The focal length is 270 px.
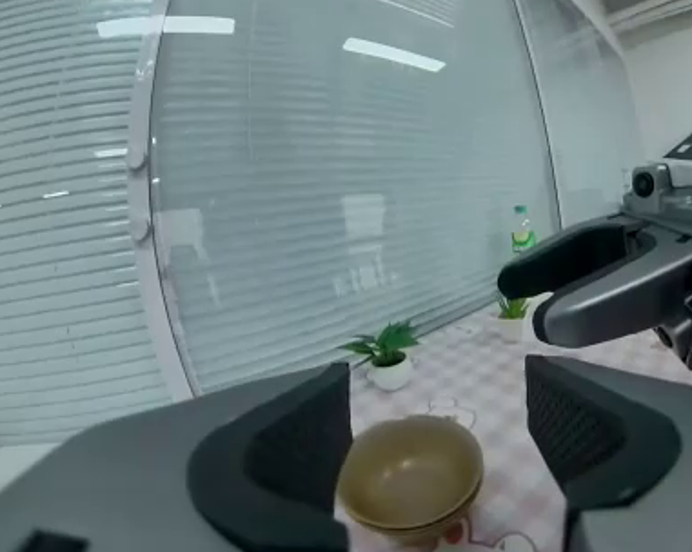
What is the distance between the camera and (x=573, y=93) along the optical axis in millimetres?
763

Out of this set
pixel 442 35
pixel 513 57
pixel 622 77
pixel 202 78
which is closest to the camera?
pixel 202 78

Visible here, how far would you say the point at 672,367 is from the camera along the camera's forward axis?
7.53 inches

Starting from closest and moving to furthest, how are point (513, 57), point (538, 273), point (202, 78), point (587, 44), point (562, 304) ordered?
point (562, 304) → point (538, 273) → point (202, 78) → point (513, 57) → point (587, 44)

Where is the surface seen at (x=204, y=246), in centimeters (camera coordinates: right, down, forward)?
(-21.7, -3.9, 42.5)

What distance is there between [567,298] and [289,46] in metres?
0.58

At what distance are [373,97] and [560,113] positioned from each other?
855 millimetres

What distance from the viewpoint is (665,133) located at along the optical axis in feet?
3.71

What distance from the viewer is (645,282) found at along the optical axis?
0.228 feet

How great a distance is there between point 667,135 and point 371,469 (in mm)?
3227

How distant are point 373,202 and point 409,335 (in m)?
0.26

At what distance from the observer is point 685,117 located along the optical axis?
91.5 centimetres

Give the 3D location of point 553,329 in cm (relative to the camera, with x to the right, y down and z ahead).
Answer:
(8.0, 2.5, 9.0)

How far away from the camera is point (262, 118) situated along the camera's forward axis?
428 mm

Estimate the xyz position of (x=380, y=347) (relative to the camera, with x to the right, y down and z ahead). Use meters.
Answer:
(0.046, 0.104, 0.398)

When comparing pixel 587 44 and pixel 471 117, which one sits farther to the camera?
pixel 587 44

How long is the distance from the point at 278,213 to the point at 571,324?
0.44 meters

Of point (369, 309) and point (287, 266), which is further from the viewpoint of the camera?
point (369, 309)

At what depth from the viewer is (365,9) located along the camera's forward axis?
1.451 feet

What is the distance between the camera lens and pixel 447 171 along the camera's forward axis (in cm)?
57.3

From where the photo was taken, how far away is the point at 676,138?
1057 millimetres

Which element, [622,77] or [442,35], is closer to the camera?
[442,35]

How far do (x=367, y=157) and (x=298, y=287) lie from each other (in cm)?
27.4
